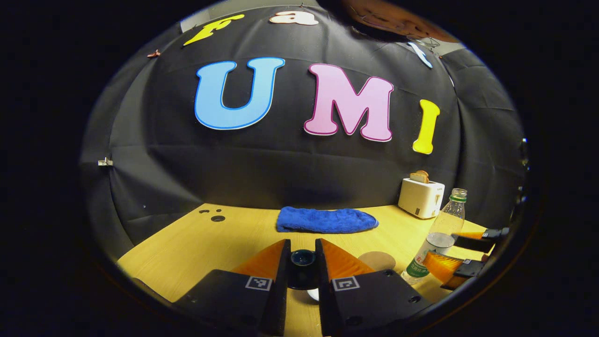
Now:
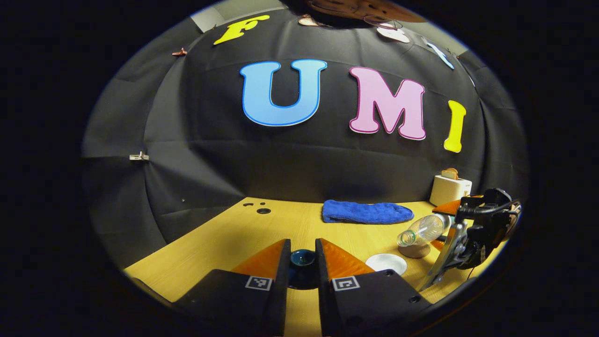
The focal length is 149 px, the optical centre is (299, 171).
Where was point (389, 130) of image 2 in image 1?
[349, 131]
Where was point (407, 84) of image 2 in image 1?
[373, 81]
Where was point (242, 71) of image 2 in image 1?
[199, 72]
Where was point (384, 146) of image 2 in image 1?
[344, 148]
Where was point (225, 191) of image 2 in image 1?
[183, 197]
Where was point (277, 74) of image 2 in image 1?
[232, 74]
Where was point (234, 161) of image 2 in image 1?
[188, 167]
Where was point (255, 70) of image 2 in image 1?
[211, 70]
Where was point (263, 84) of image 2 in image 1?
[216, 85]
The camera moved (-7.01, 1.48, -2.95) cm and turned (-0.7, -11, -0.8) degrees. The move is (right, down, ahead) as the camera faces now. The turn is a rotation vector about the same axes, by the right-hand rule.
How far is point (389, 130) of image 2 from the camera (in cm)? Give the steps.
Match in image 1: (349, 131)
Lens distortion: too large to triangulate
Depth ≈ 46.9 cm
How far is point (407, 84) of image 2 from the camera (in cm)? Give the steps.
Match in image 1: (373, 81)
Lens distortion: too large to triangulate
Depth ≈ 38.8 cm
